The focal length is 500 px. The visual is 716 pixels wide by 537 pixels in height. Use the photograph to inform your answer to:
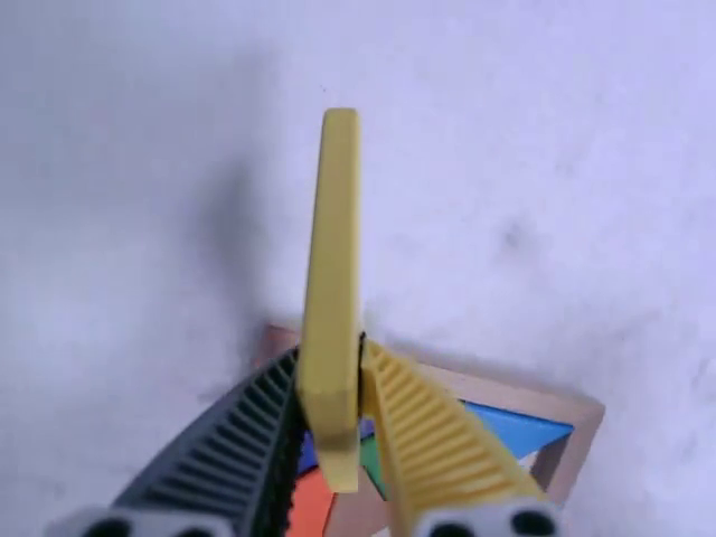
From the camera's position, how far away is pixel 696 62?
0.564 feet

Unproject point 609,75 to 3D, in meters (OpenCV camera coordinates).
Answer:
(0.083, -0.064, 0.168)

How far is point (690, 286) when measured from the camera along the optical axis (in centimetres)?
18.8

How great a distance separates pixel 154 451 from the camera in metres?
0.173

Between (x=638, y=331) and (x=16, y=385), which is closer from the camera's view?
(x=16, y=385)

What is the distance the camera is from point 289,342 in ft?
0.537

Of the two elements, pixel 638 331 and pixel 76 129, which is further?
pixel 638 331

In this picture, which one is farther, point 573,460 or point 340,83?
point 573,460

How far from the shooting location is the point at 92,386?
0.540 ft

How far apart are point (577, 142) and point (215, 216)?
122mm

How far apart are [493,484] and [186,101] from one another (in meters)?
0.132

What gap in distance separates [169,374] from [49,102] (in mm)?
90

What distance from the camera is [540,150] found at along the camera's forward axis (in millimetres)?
170

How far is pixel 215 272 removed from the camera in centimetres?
16.2

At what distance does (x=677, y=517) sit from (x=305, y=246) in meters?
0.189

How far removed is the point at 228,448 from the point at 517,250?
0.401ft

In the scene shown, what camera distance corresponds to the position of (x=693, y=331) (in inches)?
7.50

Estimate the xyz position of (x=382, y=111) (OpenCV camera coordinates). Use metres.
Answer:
(0.008, -0.050, 0.160)

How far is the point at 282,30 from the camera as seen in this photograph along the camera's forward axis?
152 mm

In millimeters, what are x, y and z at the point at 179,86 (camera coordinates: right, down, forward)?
(-53, -54, 151)

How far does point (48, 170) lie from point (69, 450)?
0.091 m
